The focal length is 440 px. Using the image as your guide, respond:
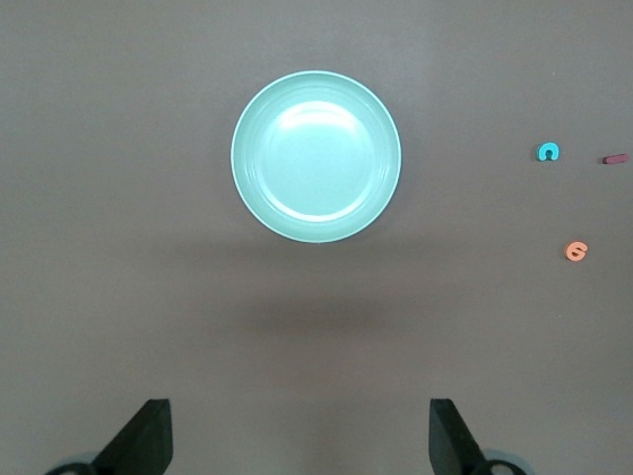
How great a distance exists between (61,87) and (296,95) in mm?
278

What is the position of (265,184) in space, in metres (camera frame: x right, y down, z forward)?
(-0.062, -0.064, 0.534)

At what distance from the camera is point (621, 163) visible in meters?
0.53

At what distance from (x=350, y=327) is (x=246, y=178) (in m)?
0.23

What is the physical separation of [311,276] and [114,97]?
32.0 cm

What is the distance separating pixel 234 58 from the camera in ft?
1.69

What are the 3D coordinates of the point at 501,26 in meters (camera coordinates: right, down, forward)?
(0.215, -0.245, 0.502)

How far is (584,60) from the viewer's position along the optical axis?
0.51 m

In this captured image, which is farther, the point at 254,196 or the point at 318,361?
the point at 318,361

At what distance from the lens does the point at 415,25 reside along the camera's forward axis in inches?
19.82

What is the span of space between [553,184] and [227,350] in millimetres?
471

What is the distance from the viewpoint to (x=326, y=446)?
0.62 meters

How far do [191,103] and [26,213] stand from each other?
9.90 inches

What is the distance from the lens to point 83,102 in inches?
20.70

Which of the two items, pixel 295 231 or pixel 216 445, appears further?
pixel 216 445

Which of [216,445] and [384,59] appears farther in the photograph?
[216,445]

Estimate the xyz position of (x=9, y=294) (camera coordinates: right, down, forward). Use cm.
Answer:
(-39.9, 7.4, 57.6)

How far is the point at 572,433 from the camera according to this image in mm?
608

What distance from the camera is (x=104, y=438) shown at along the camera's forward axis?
61.7 centimetres

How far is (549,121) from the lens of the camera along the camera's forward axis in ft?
1.72

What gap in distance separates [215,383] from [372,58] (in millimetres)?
465
